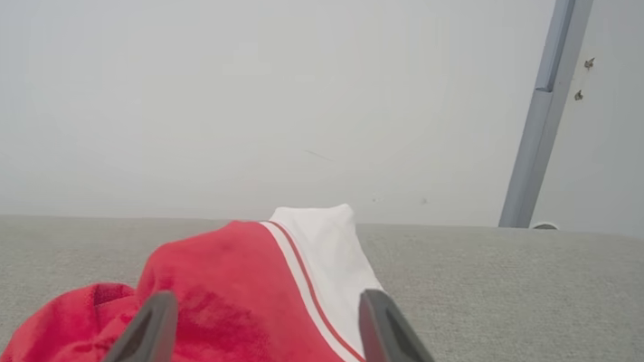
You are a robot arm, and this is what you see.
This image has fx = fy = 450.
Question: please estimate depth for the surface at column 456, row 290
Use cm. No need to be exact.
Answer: About 31 centimeters from the camera.

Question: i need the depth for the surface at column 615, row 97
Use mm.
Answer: 576 millimeters or so.

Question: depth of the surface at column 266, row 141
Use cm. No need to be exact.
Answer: 55 centimeters from the camera.

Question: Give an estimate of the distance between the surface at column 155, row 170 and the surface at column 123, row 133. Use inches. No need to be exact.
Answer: ~2 inches

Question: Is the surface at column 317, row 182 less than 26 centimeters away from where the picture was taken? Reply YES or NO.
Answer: NO

